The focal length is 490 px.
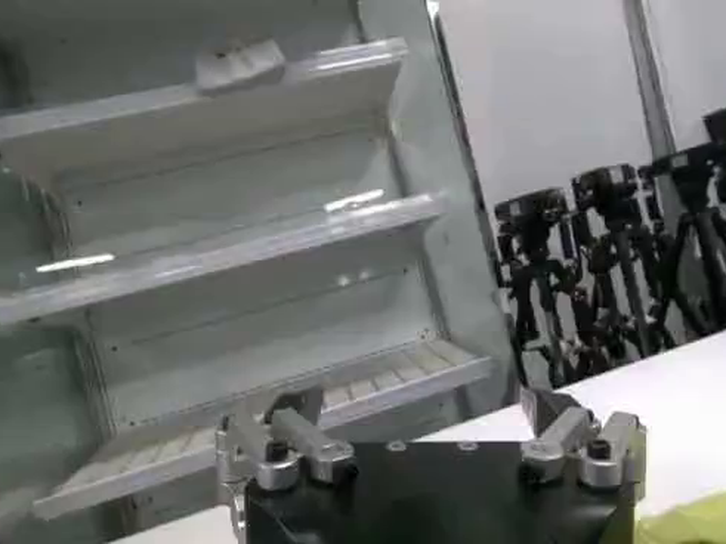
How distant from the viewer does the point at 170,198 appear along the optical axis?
1.319m

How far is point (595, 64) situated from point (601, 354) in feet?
3.852

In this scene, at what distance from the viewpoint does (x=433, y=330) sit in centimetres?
136.9

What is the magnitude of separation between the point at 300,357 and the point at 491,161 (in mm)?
917

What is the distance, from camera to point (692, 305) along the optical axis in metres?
1.331

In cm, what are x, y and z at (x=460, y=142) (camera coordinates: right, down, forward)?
(18.8, -24.8, 92.8)

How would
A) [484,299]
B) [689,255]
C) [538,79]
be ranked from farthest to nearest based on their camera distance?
[538,79] > [689,255] > [484,299]

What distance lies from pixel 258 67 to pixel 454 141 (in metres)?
0.404

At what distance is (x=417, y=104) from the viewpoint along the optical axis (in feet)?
3.547

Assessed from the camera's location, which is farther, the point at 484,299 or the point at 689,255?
the point at 689,255

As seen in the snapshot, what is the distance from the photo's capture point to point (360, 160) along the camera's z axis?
1392 mm

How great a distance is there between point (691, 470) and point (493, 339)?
64.6 centimetres

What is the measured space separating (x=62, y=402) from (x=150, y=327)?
0.254m

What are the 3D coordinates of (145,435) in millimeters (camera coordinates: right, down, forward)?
(-506, 382, 1164)

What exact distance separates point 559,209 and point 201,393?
3.307ft

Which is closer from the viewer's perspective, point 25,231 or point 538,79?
point 25,231

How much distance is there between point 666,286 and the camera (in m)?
1.350

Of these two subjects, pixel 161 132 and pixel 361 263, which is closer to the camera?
pixel 161 132

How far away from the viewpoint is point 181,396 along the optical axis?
1.292 metres

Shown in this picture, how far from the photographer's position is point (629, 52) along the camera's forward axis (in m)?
1.757

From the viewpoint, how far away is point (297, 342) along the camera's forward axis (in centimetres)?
133.6

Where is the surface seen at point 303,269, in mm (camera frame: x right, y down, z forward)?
(-158, -6, 1346)

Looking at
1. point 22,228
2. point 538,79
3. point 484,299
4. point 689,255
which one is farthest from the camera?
point 538,79
